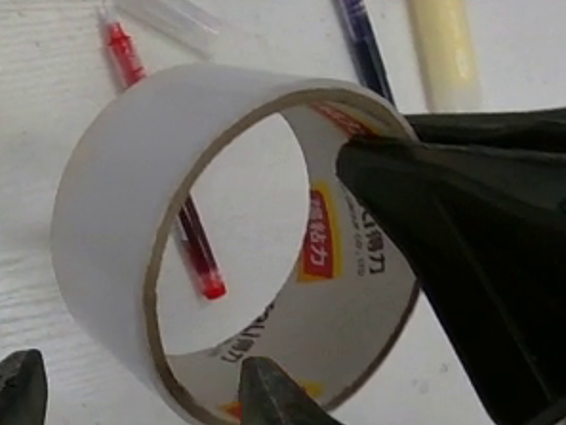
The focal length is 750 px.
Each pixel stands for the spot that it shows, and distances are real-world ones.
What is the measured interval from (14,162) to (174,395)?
0.476 ft

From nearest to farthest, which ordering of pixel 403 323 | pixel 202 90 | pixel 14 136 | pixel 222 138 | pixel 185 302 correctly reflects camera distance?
1. pixel 222 138
2. pixel 202 90
3. pixel 403 323
4. pixel 14 136
5. pixel 185 302

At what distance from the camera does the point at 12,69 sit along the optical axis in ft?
0.855

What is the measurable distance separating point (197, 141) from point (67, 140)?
0.142m

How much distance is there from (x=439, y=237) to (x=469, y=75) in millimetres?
212

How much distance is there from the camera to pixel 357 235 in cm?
20.5

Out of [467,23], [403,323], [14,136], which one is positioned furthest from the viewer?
[467,23]

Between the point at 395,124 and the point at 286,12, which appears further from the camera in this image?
the point at 286,12

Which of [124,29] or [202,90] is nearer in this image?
[202,90]

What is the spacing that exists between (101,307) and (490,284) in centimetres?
8.2

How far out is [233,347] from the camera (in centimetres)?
21.1

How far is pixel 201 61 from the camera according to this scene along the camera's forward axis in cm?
30.3

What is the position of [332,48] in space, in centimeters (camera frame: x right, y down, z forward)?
(2.0, -7.0, 33.8)

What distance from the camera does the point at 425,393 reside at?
0.395 metres

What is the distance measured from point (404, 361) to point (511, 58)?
160mm

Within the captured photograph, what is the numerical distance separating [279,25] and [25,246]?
139 millimetres

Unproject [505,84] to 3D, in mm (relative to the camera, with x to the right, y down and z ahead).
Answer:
(109, -62, 400)

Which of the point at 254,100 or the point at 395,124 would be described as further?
the point at 395,124

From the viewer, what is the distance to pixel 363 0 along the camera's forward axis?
34.4 cm

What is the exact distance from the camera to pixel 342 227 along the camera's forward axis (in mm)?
211

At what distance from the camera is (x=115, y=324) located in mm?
154

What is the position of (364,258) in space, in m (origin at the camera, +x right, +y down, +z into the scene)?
(0.021, 0.012, 0.204)

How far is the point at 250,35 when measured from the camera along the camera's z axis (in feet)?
1.032
